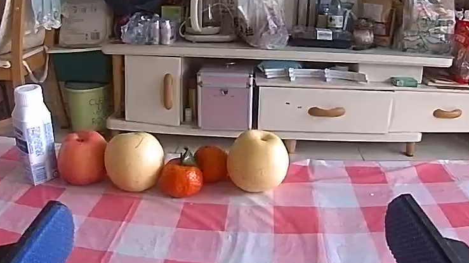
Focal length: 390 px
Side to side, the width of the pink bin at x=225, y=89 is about 0.20 metres.
